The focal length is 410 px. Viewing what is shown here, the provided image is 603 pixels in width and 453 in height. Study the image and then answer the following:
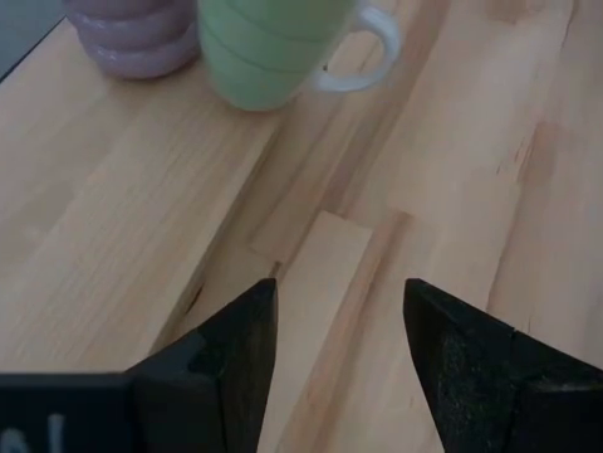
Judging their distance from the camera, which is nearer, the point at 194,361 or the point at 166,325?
the point at 194,361

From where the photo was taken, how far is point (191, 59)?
0.981 ft

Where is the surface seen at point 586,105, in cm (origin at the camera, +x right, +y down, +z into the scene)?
(25.4, -10.8, 35.6)

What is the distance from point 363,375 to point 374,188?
0.456 feet

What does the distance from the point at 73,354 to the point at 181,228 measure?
0.292 feet

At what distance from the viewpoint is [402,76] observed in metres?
0.365

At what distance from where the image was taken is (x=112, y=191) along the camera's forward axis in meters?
0.259

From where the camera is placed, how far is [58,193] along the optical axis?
257mm

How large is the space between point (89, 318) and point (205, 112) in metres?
0.152

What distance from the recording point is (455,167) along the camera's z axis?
0.326 metres

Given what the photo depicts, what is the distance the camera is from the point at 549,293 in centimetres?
28.5

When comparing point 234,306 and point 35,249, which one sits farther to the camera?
point 35,249

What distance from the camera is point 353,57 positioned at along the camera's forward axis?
0.371m

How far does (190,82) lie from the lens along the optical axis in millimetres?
296

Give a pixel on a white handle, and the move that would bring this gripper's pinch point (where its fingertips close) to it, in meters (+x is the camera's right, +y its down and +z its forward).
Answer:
(364, 57), offset (0.046, -0.175, 0.264)

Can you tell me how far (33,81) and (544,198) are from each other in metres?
0.393

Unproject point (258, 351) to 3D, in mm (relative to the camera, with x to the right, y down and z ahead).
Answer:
(-9, 25, 81)

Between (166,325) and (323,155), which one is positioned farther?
(323,155)
